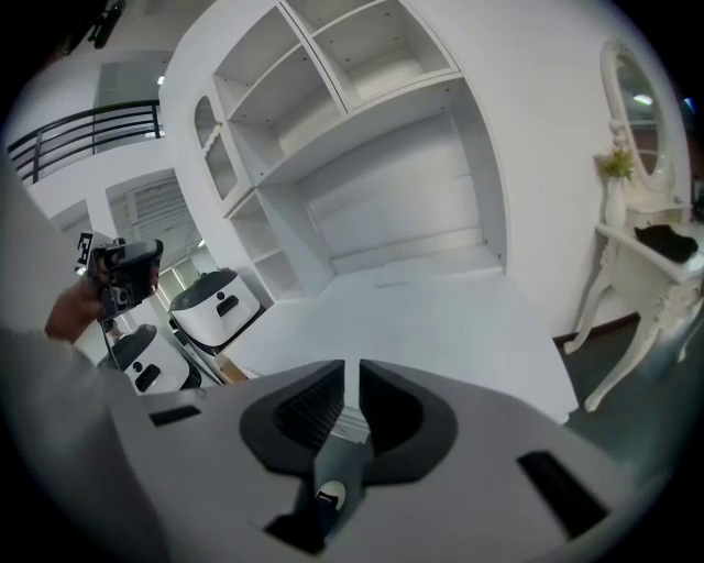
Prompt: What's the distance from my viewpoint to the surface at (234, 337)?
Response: 916 millimeters, roughly.

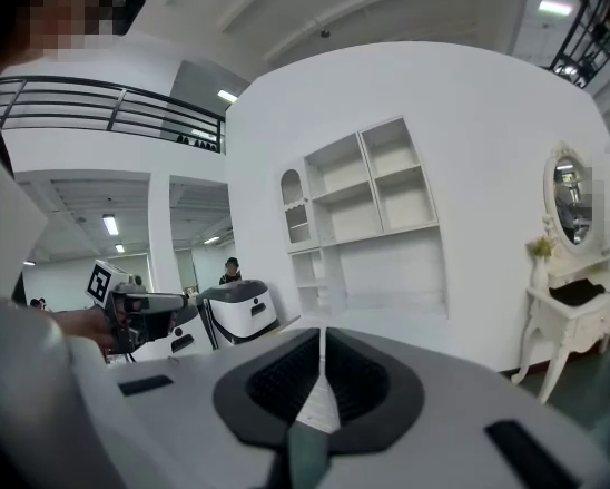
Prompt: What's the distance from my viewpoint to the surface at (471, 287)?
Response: 594 millimeters, roughly.

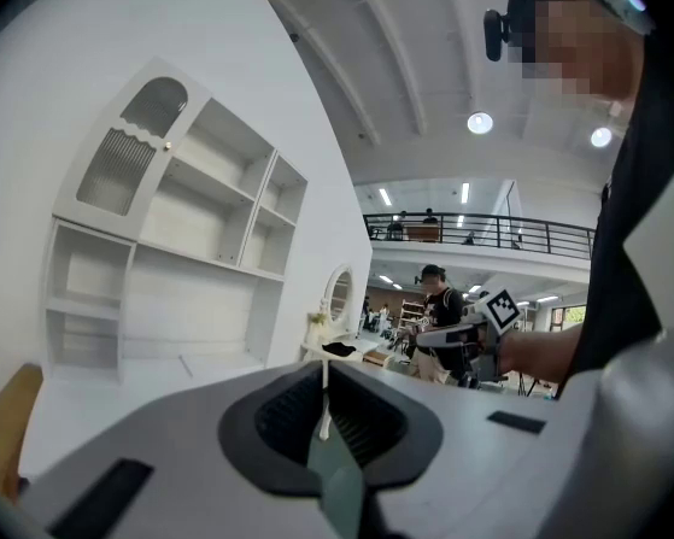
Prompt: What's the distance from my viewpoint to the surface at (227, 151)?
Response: 776 millimeters, roughly.

